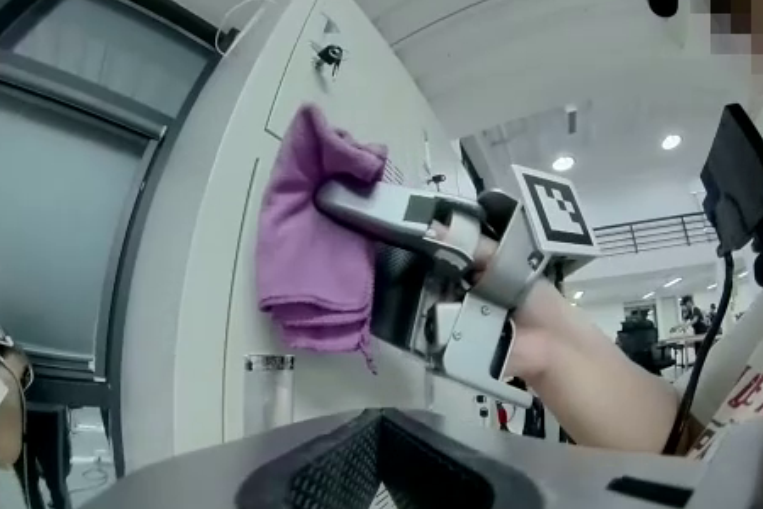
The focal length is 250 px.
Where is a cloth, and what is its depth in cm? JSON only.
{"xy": [316, 267], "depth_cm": 15.1}
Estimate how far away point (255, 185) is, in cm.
17.8
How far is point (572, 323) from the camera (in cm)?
14.7
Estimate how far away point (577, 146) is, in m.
4.622
